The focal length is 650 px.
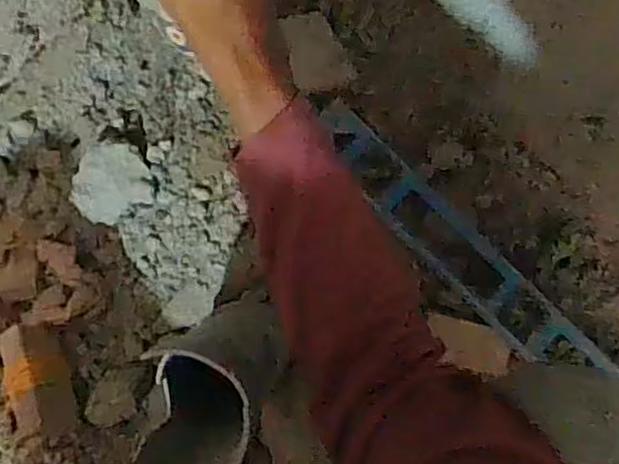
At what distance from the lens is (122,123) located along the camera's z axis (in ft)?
2.453

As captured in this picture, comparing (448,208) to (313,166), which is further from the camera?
(448,208)

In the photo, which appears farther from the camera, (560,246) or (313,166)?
(560,246)

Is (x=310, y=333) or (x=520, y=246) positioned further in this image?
(x=520, y=246)

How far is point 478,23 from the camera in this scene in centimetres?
53.6

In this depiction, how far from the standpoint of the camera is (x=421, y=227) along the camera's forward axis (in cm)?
70.1

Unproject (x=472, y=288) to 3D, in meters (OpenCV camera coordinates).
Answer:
(0.176, 0.061, 0.692)

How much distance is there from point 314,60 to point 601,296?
400 mm

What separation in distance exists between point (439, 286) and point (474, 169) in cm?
13.2

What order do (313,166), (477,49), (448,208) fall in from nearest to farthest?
(313,166), (477,49), (448,208)

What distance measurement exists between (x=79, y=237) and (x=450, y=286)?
1.400ft

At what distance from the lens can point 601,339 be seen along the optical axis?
27.96 inches

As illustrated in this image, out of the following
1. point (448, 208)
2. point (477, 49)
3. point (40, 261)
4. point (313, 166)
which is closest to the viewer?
point (313, 166)

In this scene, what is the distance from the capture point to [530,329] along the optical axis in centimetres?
68.3

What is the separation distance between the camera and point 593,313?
0.704 meters

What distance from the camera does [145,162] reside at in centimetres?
71.9

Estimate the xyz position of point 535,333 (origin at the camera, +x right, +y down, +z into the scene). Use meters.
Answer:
(0.243, 0.109, 0.683)

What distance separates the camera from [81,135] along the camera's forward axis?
779mm

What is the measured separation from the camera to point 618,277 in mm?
650

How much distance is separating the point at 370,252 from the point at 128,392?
446mm

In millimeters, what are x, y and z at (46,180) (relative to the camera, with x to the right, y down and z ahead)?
(-302, -59, 777)

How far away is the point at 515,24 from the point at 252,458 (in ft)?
1.635

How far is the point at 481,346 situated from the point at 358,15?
0.384 m
